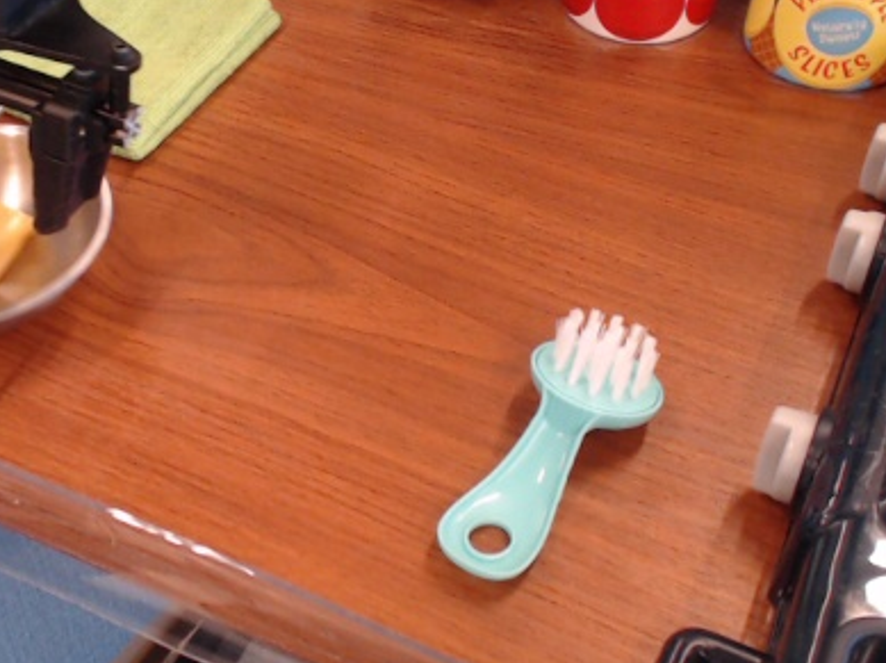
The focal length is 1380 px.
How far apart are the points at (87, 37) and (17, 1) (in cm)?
2.2
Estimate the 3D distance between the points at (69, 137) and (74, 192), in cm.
2.2
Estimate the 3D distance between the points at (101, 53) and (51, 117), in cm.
2.4
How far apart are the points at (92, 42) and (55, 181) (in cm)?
4.4
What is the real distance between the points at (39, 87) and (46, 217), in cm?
4.1
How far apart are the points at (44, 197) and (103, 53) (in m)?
0.052
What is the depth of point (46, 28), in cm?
40.4
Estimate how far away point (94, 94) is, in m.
0.406
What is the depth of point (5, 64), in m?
0.419
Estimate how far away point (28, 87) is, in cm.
41.2
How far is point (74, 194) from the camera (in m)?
0.421
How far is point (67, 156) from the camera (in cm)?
40.8
